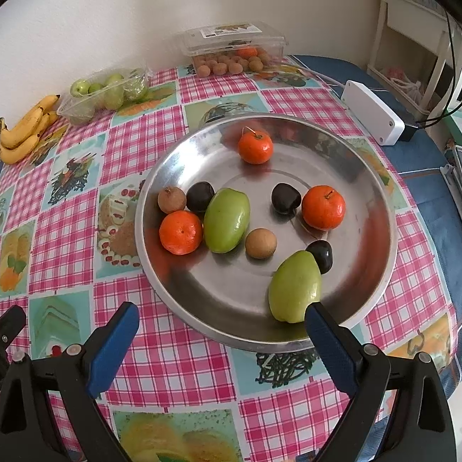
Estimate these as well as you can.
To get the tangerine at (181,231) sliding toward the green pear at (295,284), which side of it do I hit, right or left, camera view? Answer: Left.
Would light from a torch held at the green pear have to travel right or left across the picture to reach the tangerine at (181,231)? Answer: Left.
